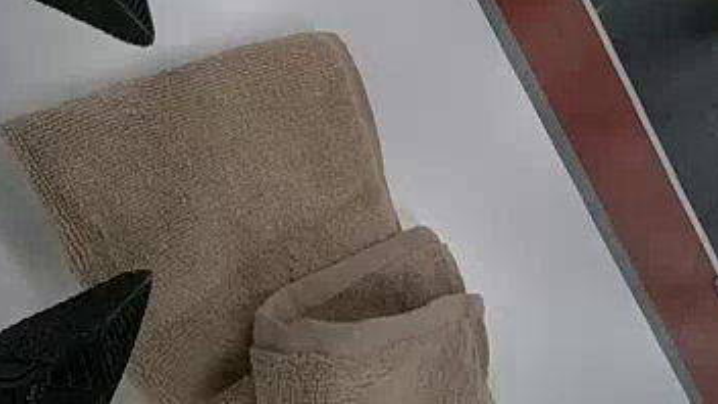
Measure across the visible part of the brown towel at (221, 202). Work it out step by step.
Actual span ≈ 17.1 cm
Opposite edges: (78, 276), (372, 125)
Apparent span = sqrt((372 - 78)^2 + (276 - 125)^2) = 331 px
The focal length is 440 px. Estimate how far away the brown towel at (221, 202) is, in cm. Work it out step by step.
Distance from the camera = focal length * actual span / apparent span = 440 * 17.1 / 331 = 22.7 cm
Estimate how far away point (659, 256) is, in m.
2.334
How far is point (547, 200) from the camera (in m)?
0.405
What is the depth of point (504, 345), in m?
0.331
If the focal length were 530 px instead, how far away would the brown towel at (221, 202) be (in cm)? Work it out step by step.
Distance from the camera = focal length * actual span / apparent span = 530 * 17.1 / 331 = 27.4 cm
